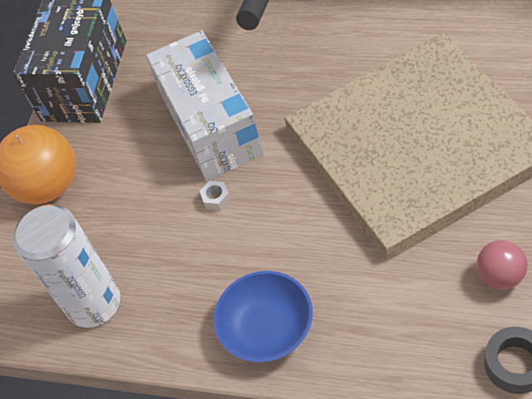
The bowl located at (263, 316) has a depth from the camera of 0.771 m.
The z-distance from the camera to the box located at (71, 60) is 0.881 m.
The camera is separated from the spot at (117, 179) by 0.888 m.
